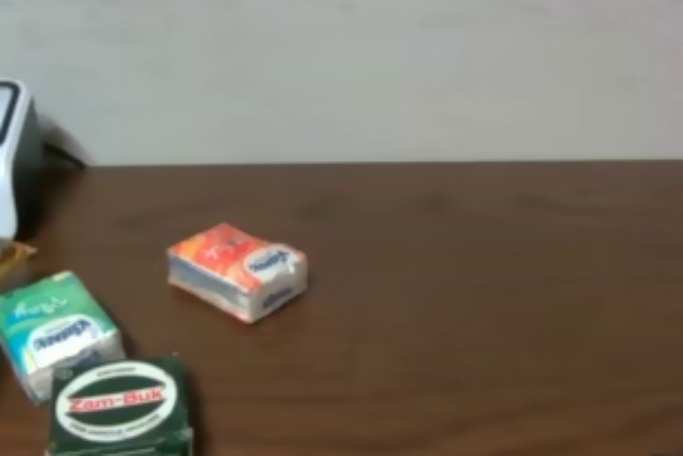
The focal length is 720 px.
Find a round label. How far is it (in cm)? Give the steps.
Pixel: (116, 401)
Opposite edges: (55, 414), (175, 390)
Size in pixels = √((175 − 55)² + (414 − 390)²) = 122 px
True size ≈ 5.4 cm
Depth = focal length × true size / size in pixels = 720 × 5.4 / 122 = 31.9 cm
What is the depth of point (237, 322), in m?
0.42
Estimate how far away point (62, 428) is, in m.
0.32
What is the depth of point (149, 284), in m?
0.46
